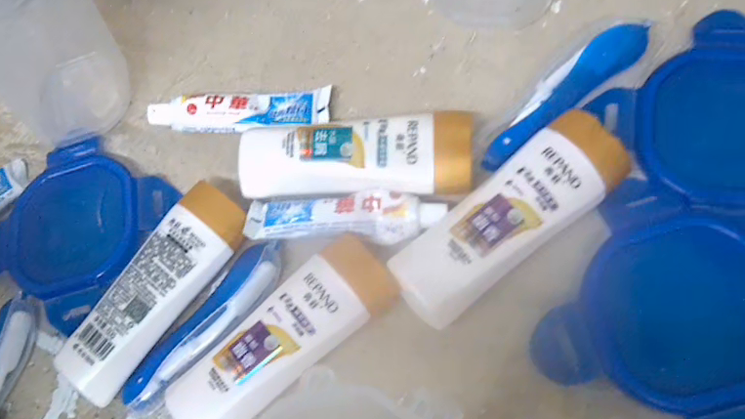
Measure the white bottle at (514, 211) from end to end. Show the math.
Real span ~ 12.1 cm
Edges: (406, 301), (610, 134)
Apparent span = sqrt((610 - 406)**2 + (301 - 134)**2) = 264 px
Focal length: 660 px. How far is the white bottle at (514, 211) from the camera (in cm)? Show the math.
Distance from the camera = focal length * real span / apparent span = 660 * 12.1 / 264 = 30.2 cm
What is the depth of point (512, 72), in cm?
35.7
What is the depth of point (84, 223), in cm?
37.3
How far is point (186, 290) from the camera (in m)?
0.34
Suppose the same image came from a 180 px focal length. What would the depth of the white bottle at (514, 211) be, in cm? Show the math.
Distance from the camera = focal length * real span / apparent span = 180 * 12.1 / 264 = 8.2 cm
